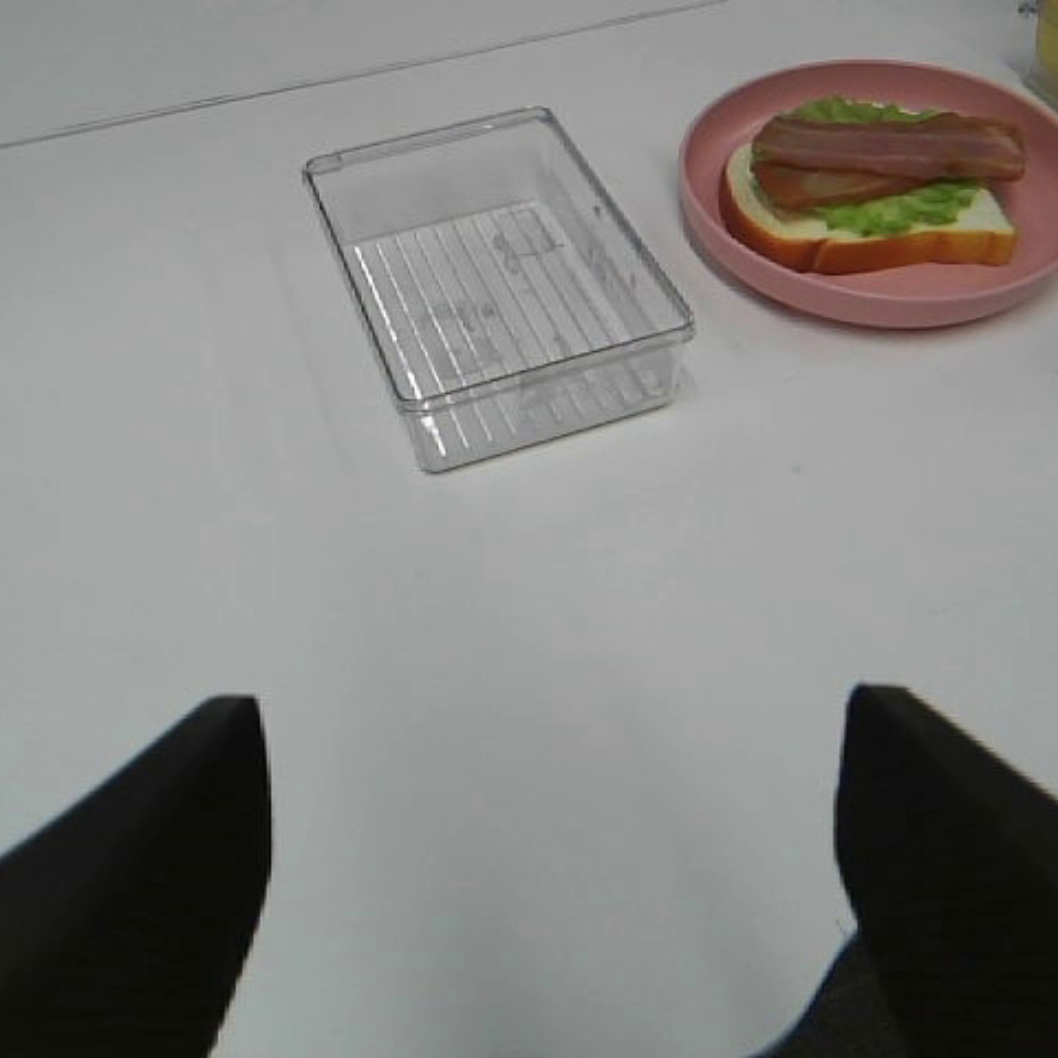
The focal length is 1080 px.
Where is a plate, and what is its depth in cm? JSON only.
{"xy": [1050, 203], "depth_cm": 56.4}
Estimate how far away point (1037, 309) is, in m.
0.534
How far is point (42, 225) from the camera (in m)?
0.597
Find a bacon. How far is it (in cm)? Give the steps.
Location: (942, 144)
Edge pixels: (754, 150), (1021, 146)
Apparent size = sqrt((1021 - 754)^2 + (150 - 146)^2) = 267 px
True size ≈ 13.8 cm
Distance from the camera = focal length * true size / apparent size = 1080 * 13.8 / 267 = 55.8 cm
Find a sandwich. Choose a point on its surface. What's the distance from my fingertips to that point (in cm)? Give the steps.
Where the fingertips would meet: at (548, 766), depth ≈ 12.1 cm
Sandwich: at (849, 186), depth ≈ 54.7 cm
Forward = object depth - fingertip depth = 54.7 - 12.1 = 42.6 cm
Right of the fingertips ≈ 15.0 cm
Down from the fingertips ≈ -17.9 cm
Total distance = sqrt(forward^2 + right^2 + down^2) = sqrt(42.6^2 + 15.0^2 + (-17.9)^2) = 48.6 cm
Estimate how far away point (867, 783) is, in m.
0.111
